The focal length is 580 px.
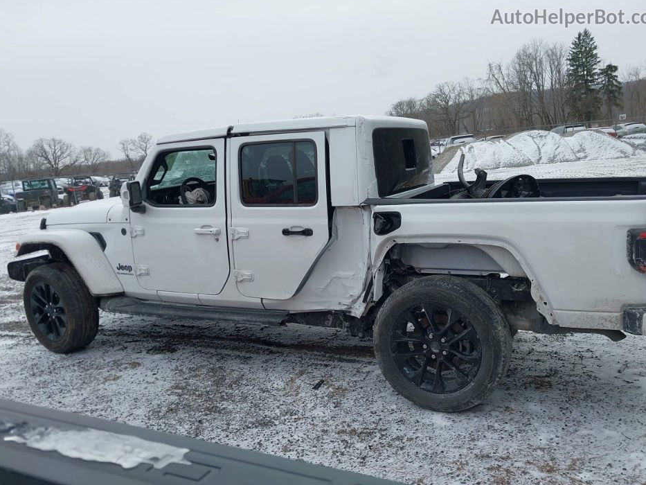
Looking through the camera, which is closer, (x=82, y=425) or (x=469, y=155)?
(x=82, y=425)

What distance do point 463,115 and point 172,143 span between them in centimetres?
6477

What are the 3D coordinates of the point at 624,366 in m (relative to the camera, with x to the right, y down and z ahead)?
(2.37, 0.97, 4.45)

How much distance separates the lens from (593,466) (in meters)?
3.18

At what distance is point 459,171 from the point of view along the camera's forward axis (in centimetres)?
496

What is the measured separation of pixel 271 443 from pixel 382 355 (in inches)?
37.8

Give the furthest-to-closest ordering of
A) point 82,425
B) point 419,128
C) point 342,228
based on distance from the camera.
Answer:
point 419,128
point 342,228
point 82,425

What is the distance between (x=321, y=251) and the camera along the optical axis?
14.3ft

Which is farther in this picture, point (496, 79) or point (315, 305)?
point (496, 79)

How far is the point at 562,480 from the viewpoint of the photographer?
10.1 feet

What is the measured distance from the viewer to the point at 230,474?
4.44ft

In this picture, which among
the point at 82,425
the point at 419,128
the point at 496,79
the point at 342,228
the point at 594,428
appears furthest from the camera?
the point at 496,79

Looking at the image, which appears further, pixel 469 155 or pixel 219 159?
pixel 469 155

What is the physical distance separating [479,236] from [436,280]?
43cm

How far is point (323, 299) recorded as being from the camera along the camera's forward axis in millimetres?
4519

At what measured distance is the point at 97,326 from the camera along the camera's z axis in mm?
5666

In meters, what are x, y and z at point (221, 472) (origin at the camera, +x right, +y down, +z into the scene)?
(-0.24, 0.54, 1.36)

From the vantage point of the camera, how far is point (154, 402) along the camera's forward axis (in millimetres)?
4443

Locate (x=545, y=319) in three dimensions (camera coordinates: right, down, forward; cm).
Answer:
(153, 53, 393)

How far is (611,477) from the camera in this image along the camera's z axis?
3067 millimetres

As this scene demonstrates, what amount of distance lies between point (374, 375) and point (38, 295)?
3.32m

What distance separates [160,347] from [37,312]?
1220 mm

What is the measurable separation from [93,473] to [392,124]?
12.6ft
